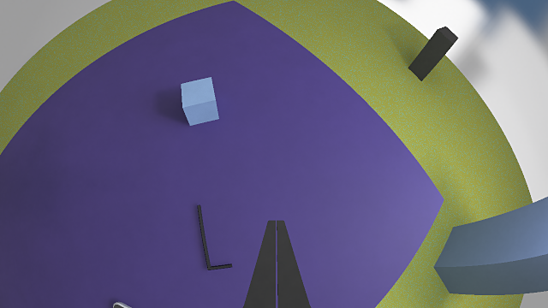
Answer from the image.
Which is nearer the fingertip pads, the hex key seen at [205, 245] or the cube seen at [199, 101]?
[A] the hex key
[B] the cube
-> [A]
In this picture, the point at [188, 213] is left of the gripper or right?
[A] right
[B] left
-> [B]
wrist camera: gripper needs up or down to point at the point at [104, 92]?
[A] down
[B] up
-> [B]
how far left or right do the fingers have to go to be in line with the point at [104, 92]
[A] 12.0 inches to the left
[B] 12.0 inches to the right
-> [A]
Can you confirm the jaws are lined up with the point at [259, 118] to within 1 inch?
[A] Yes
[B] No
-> [B]
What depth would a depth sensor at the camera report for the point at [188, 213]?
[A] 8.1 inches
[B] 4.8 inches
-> [A]
